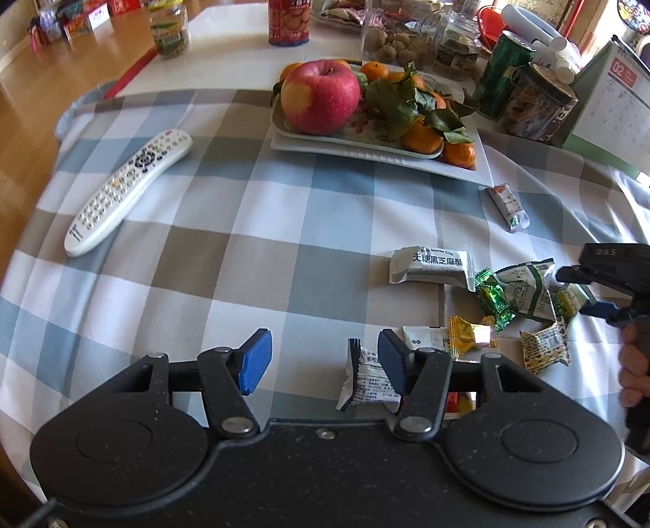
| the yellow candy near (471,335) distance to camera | 22.0cm |
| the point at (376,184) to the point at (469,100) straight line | 17.7cm |
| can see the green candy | yes |
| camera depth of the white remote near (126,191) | 24.5cm |
